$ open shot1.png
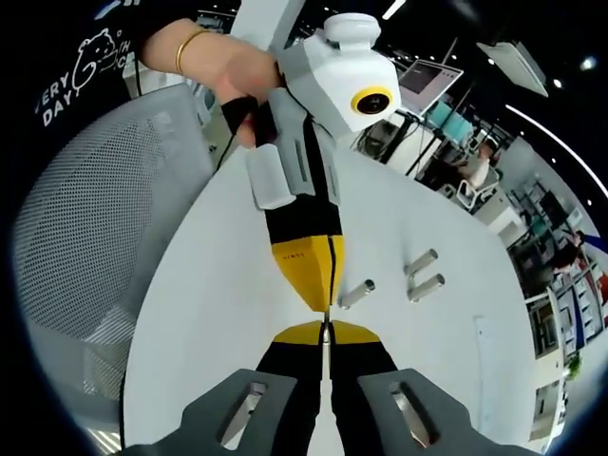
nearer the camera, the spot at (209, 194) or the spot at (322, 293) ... The spot at (322, 293)
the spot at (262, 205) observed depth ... 0.10 m
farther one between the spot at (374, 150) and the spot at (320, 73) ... The spot at (374, 150)
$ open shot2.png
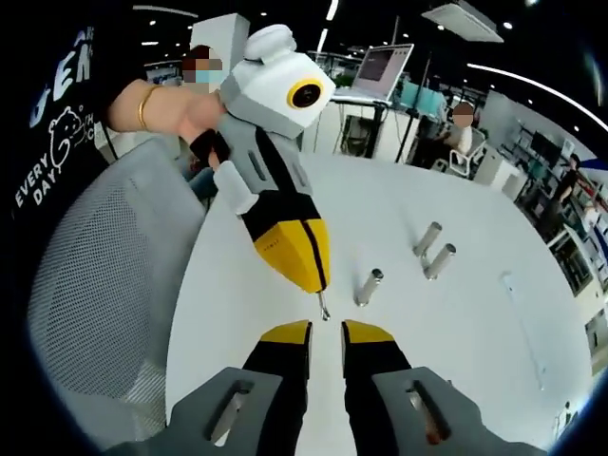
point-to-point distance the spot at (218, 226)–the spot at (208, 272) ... 0.09 m
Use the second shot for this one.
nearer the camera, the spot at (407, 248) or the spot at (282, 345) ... The spot at (282, 345)
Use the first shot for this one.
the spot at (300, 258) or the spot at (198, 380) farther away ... The spot at (198, 380)
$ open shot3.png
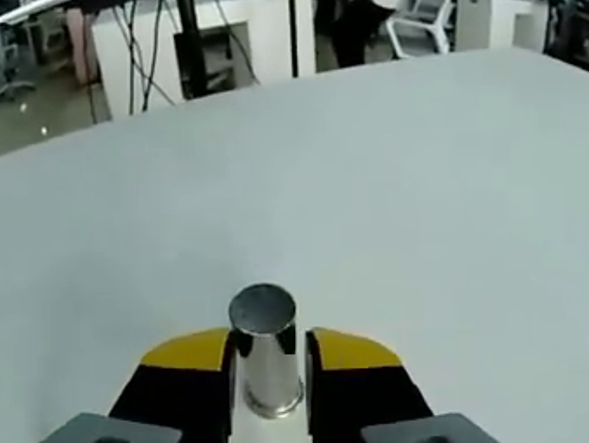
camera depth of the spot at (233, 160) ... 0.30 m
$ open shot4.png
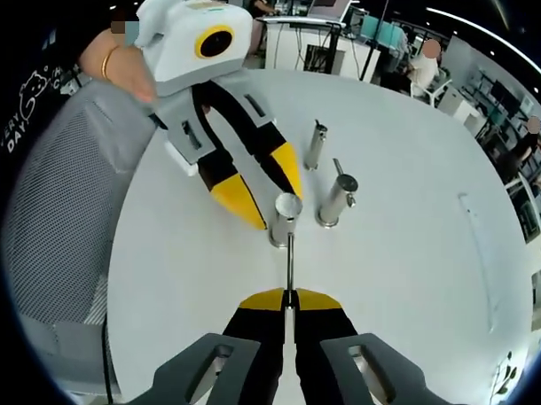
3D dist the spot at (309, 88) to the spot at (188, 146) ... 0.37 m
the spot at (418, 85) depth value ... 1.36 m
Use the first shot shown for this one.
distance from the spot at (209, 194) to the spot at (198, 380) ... 0.25 m
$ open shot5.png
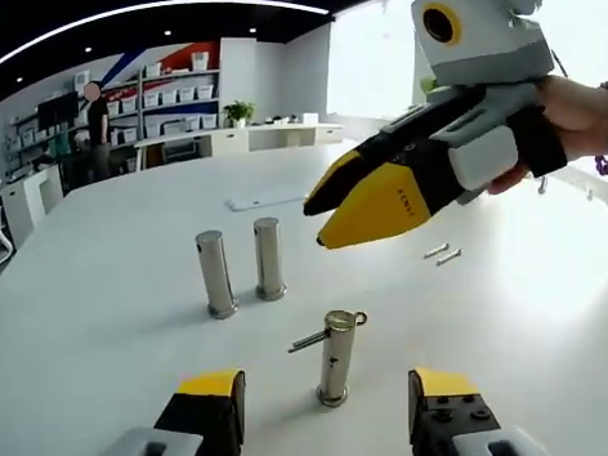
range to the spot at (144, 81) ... 3.84 m
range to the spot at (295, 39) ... 4.65 m
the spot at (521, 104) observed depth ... 0.09 m
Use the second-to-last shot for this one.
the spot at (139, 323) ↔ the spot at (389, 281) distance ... 0.26 m
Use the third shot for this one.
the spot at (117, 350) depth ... 0.16 m
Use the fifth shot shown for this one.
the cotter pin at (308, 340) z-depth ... 0.11 m
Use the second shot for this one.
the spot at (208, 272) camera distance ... 0.24 m
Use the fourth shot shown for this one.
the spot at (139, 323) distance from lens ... 0.13 m
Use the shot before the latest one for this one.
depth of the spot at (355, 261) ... 0.17 m
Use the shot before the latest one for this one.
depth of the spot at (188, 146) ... 0.12 m
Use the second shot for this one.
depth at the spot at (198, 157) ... 0.16 m
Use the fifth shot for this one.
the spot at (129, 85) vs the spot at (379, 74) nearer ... The spot at (379, 74)
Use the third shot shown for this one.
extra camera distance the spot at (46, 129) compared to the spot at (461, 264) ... 1.99 m
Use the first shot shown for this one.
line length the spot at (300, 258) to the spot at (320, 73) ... 0.10 m
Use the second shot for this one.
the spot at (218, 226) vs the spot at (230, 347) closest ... The spot at (230, 347)
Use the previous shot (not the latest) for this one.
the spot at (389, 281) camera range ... 0.16 m
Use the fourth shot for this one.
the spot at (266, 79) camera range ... 0.39 m
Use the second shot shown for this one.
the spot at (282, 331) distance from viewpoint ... 0.10 m
